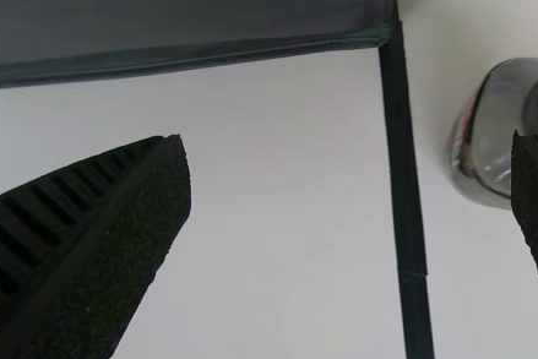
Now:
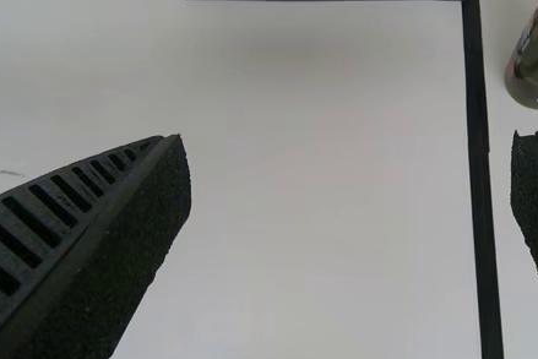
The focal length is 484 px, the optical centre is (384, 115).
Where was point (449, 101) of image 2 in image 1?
[367, 203]
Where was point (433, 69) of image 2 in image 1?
[343, 157]
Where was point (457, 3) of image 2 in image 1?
[372, 49]
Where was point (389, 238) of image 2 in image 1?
out of view
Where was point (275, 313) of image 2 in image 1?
out of view
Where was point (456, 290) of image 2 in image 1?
out of view
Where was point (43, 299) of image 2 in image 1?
on the gripper
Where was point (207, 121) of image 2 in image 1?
hidden
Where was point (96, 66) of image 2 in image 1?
out of view
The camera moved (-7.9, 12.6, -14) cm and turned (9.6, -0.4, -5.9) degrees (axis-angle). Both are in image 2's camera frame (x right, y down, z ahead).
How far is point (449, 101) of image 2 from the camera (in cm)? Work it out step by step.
Match in image 1: (367, 203)
Lens distortion: small
Corrected for the turn = (367, 203) rotated by (-9.6, 0.4, 5.9) degrees = (356, 288)
Shift in y = 288 - 101 = 187 px
Pixels from centre = 288 - 115 = 173 px
Depth = (focal length × move down - pixels from centre × move ahead) / shift = (484 × 12.6 - 173 × (-14)) / 187 = (6098.4 - (-2422)) / 187 = 8520.4 / 187 = 45.6 cm
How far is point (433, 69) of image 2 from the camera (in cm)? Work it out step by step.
Match in image 1: (343, 157)
Lens distortion: small
Corrected for the turn = (343, 157) rotated by (-9.6, 0.4, 5.9) degrees = (337, 236)
Shift in y = 236 - 69 = 167 px
Pixels from centre = 236 - 115 = 121 px
Depth = (focal length × move down - pixels from centre × move ahead) / shift = (484 × 12.6 - 121 × (-14)) / 167 = (6098.4 - (-1694)) / 167 = 7792.4 / 167 = 46.7 cm
